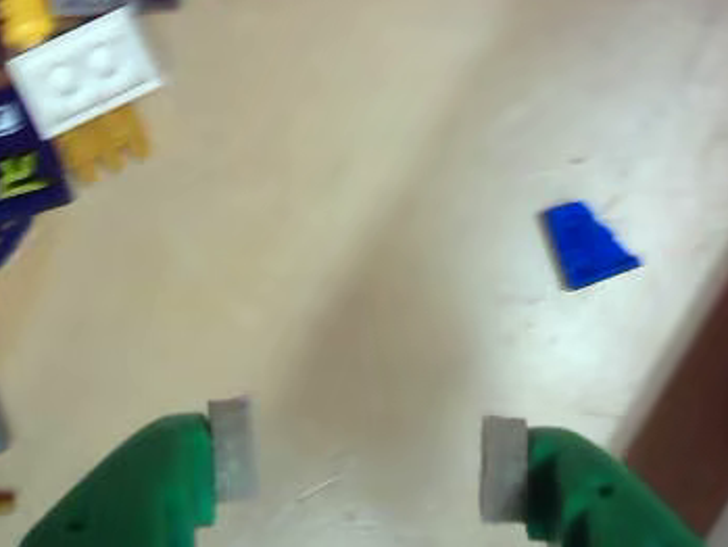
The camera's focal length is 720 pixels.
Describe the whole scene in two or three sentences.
A gripper with green fingers and grey tips reaches in from the bottom of the view over a pale, scuffed surface. A small blue piece lies on its own at the right, while white, yellow and dark purple toy pieces are gathered at the upper left. A reddish-brown area fills the lower right edge.

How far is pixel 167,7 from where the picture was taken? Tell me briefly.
The camera sees pixel 167,7 at a depth of 0.219 meters.

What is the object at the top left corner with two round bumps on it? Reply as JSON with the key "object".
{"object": "white toy brick with two studs"}

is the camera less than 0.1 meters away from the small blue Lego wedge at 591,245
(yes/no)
No

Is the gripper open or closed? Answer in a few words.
It is open.

